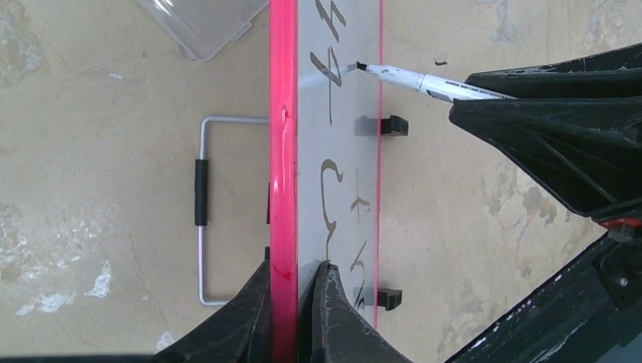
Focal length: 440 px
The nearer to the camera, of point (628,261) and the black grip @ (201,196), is the black grip @ (201,196).
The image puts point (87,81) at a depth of 0.325 metres.
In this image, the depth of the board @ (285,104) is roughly 0.104 metres.
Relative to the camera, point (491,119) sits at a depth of 0.194 metres.
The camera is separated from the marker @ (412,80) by 0.211 metres.
